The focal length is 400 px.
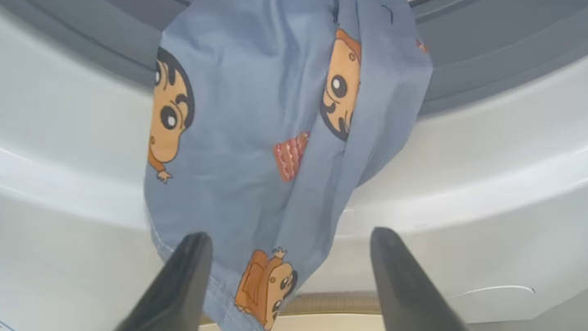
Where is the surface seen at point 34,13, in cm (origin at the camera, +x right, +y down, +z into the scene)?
(-8.9, -5.2, 13.8)

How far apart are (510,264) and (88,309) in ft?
1.035

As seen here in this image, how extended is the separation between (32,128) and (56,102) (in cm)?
2.0

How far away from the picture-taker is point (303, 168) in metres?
0.166

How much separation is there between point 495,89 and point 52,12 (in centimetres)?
18.2

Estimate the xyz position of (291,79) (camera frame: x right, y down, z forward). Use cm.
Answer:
(-0.2, -3.4, 16.0)

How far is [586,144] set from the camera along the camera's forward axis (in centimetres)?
21.1

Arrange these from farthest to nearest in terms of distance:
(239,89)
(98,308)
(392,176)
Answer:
1. (98,308)
2. (392,176)
3. (239,89)

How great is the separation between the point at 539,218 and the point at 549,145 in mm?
55

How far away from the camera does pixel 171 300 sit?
78 mm

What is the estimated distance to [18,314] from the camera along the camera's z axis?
0.292 m

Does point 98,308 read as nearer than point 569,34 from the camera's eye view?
No

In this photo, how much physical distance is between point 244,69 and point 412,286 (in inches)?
4.15

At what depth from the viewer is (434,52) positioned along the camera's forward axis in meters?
0.179

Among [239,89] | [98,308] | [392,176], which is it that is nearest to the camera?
[239,89]

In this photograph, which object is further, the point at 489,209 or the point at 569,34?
the point at 489,209

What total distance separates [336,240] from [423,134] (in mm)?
83

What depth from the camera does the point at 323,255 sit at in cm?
19.5

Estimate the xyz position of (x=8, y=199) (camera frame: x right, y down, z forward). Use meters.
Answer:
(-0.131, 0.016, 0.184)

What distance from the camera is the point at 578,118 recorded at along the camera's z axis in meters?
0.201

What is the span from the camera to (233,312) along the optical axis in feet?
0.667

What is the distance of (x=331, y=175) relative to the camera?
6.73 inches
